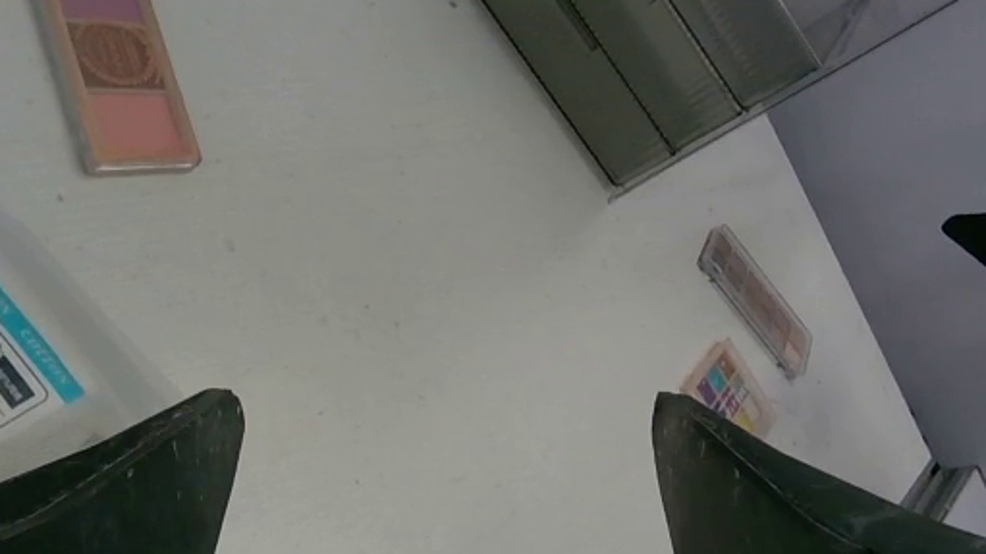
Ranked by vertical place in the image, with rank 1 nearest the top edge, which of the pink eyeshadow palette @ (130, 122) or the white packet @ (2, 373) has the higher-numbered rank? the white packet
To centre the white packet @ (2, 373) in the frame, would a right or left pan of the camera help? left
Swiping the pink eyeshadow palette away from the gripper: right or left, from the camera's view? left
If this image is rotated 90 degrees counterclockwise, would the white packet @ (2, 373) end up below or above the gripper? below
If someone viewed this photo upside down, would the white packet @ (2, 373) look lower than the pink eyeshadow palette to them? no
